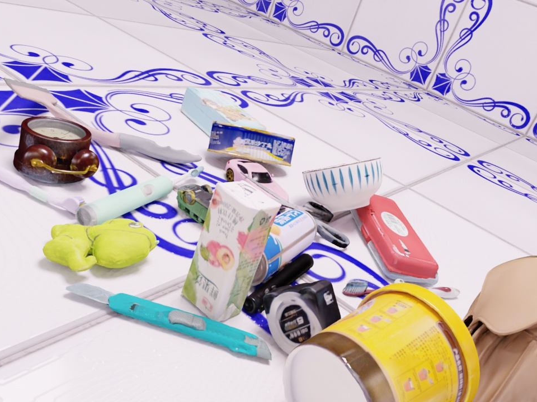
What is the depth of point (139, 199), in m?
0.609
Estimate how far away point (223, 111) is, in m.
0.899
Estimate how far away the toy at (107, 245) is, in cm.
49.4
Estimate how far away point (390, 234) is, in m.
0.722
